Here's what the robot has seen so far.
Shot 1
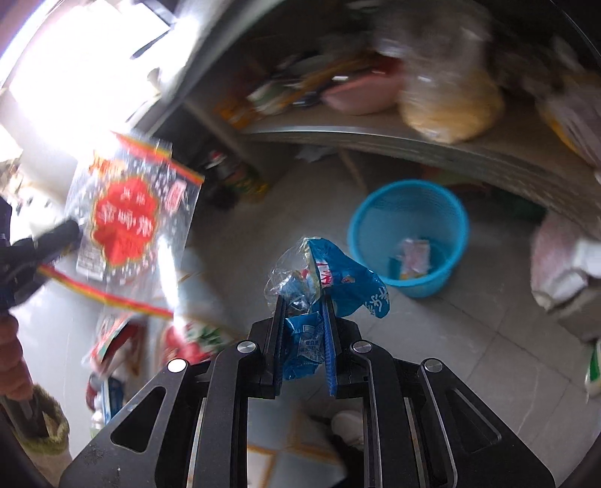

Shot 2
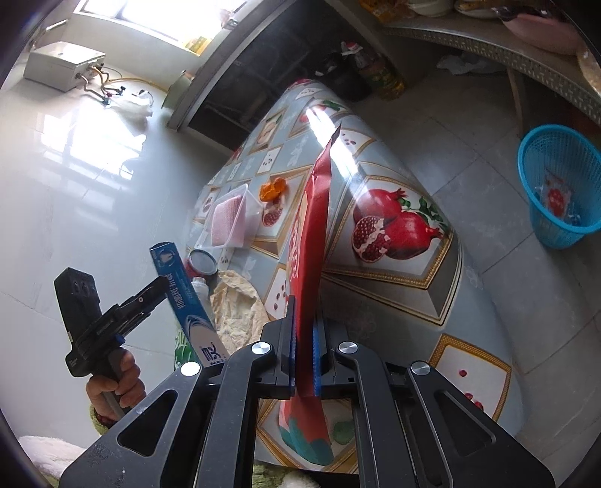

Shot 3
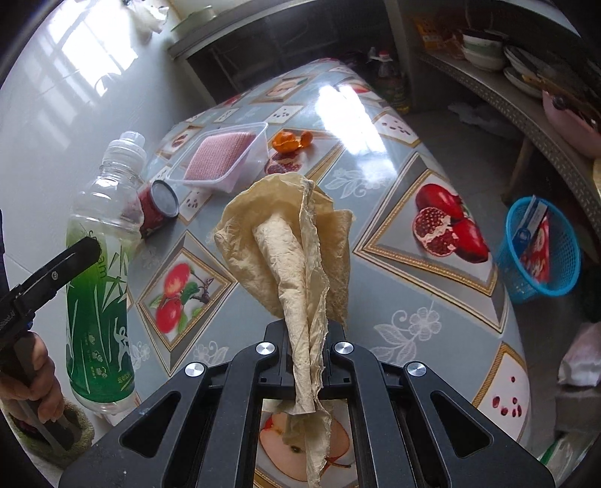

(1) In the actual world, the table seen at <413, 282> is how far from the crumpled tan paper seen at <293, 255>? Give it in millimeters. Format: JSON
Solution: {"estimate_mm": 90}
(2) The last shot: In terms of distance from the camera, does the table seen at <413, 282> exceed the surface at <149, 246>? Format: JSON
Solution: {"estimate": false}
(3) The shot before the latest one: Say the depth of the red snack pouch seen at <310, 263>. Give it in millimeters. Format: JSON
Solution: {"estimate_mm": 106}
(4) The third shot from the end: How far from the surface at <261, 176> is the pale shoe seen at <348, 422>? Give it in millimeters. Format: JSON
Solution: {"estimate_mm": 1083}
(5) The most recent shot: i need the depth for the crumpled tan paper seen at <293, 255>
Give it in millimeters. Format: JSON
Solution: {"estimate_mm": 97}
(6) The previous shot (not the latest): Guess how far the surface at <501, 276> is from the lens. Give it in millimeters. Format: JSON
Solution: {"estimate_mm": 424}
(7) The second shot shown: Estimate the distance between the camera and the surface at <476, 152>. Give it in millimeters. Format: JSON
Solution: {"estimate_mm": 547}
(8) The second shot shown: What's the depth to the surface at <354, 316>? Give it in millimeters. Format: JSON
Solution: {"estimate_mm": 177}
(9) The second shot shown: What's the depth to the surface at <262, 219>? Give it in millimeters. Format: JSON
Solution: {"estimate_mm": 358}
